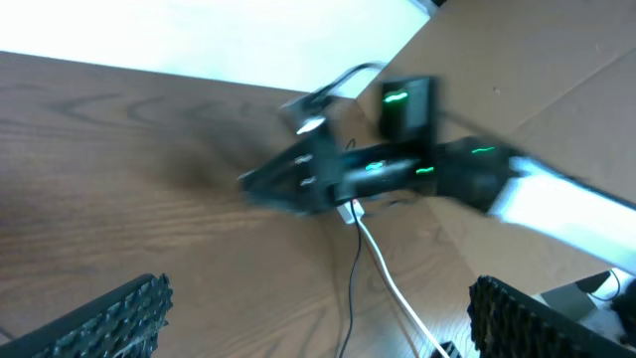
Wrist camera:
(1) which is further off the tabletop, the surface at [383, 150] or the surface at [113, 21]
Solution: the surface at [383, 150]
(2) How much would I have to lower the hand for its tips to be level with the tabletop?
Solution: approx. 0.359 meters
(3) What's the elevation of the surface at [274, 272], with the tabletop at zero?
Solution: approx. 0.000 meters
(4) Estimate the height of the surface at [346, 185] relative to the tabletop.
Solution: approx. 0.259 meters
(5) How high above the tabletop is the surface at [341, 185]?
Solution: approx. 0.259 meters
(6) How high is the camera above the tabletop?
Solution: approx. 0.433 meters
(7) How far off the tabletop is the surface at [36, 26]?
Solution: approx. 0.048 meters
